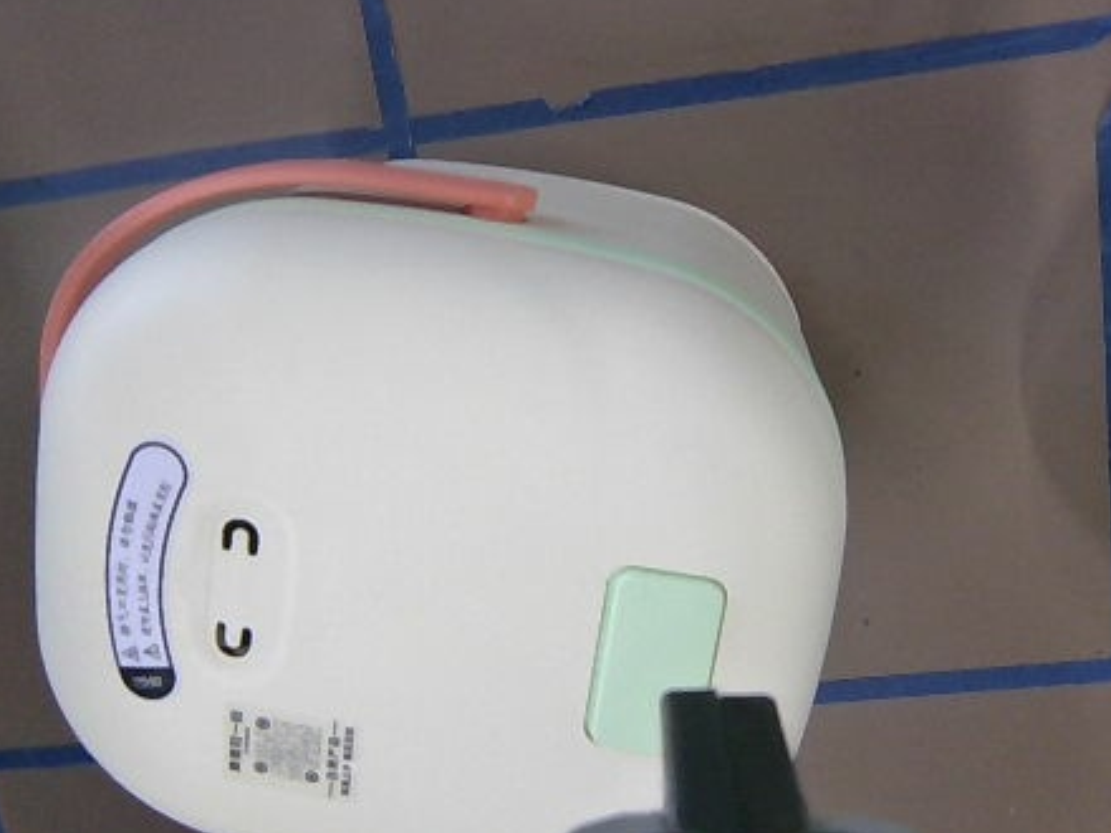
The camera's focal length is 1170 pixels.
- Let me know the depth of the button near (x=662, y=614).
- 9.9 in.
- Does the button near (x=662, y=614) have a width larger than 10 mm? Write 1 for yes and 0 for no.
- 1
